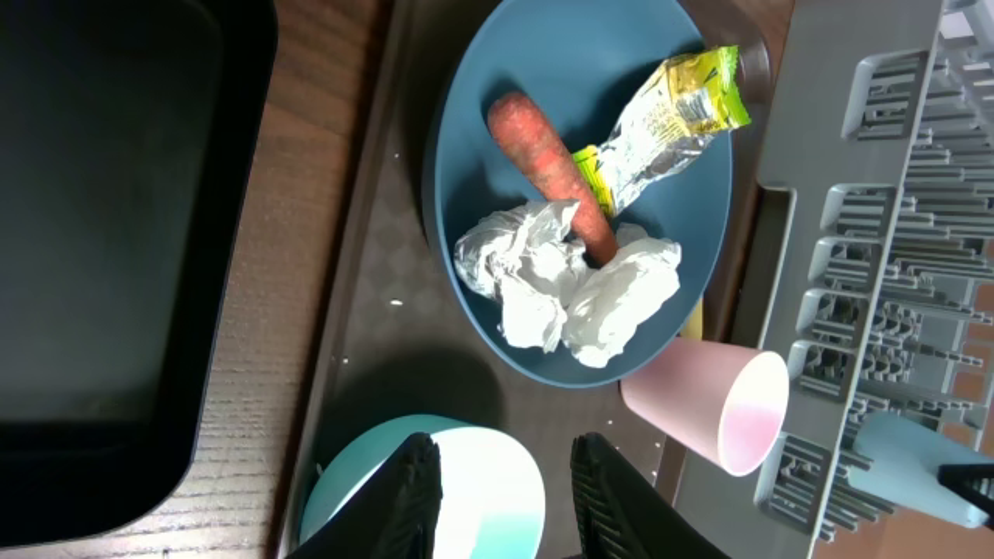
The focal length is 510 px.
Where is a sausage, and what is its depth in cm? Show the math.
Pixel: (522, 132)
Edges: (540, 190), (575, 164)
Size in pixels = √((575 − 540)² + (190 − 164)²) = 44 px
Physical size ≈ 2.2 cm
Distance = focal length × physical size ÷ size in pixels = 510 × 2.2 ÷ 44 = 25.5 cm
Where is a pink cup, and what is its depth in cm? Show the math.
Pixel: (709, 393)
Edges: (680, 440), (740, 346)
Size in pixels = √((740 − 680)² + (440 − 346)²) = 112 px
Physical size ≈ 6.6 cm
Distance = focal length × physical size ÷ size in pixels = 510 × 6.6 ÷ 112 = 30.1 cm
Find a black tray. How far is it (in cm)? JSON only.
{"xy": [135, 76], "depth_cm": 17.1}
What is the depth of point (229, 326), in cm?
20.2
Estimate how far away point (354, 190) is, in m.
0.22
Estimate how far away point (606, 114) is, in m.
0.29
